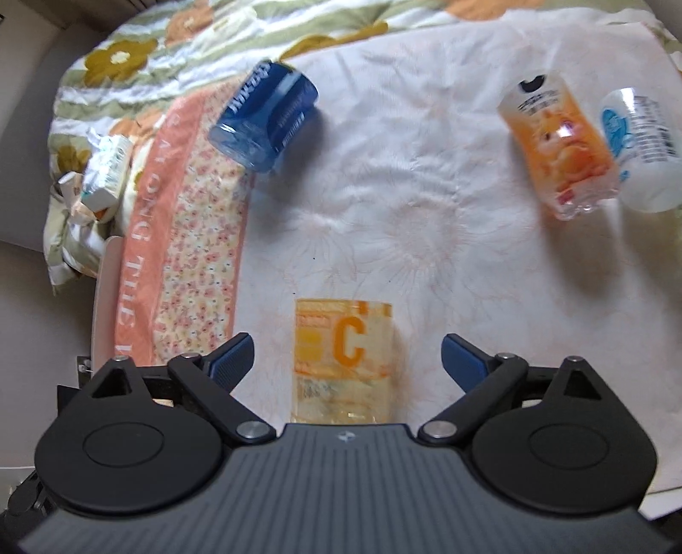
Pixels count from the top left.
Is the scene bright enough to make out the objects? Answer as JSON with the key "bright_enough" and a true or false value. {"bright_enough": true}
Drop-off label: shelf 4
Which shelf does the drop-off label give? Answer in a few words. Shelf 4
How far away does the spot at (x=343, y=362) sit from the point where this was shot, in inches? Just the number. 5.7
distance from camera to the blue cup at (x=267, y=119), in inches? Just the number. 8.8
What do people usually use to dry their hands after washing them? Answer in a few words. A towel
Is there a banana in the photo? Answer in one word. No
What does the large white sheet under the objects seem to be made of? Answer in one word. Fabric
